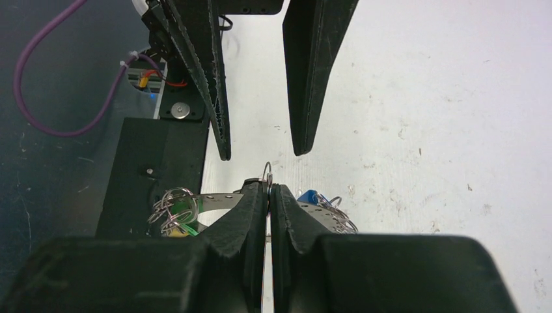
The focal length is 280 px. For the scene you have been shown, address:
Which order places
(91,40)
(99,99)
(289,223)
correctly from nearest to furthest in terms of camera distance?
(289,223) → (99,99) → (91,40)

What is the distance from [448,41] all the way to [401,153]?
0.908ft

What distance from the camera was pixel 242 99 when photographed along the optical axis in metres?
0.476

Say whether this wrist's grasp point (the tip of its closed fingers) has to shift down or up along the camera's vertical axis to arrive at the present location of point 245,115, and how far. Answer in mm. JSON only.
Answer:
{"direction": "up", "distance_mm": 84}

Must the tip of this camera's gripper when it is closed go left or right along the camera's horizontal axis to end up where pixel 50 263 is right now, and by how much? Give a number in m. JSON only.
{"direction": "left", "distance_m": 0.022}

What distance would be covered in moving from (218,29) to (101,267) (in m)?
0.091

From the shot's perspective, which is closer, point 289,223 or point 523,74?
point 289,223

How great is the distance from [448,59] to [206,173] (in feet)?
1.632

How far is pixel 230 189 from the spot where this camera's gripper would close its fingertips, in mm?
279

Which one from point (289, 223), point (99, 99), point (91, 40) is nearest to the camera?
point (289, 223)

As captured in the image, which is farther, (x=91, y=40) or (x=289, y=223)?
(x=91, y=40)

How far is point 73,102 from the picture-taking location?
45.2 centimetres

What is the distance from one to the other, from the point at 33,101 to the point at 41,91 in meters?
0.020

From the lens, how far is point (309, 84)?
0.383ft

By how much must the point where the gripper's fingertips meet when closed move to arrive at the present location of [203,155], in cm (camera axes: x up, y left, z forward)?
(1.9, 10.5, 28.2)

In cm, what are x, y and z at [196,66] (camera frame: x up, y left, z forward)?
(3.4, 2.9, 10.7)

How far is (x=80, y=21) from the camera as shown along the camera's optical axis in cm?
51.0

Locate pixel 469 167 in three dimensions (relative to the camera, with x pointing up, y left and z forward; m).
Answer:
(-0.019, -0.320, 0.458)

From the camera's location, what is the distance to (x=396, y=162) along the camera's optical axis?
45.3 centimetres

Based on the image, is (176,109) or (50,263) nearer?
(50,263)

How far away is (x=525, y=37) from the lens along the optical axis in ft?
1.870

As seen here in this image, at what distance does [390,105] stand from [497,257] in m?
0.279

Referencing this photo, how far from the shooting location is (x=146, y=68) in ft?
1.551

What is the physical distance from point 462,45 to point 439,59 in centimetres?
6.6

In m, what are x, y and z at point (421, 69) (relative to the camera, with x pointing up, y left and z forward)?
(0.161, -0.275, 0.523)

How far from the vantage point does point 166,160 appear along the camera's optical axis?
42.4cm

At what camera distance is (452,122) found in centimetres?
48.6
